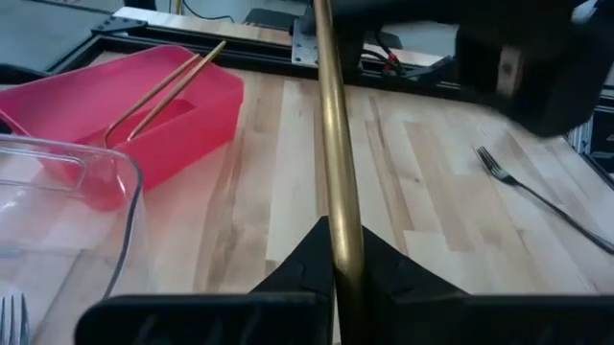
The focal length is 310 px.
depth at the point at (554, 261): 31.0 cm
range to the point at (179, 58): 35.8 cm
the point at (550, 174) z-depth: 41.4 cm
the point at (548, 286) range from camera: 28.7 cm
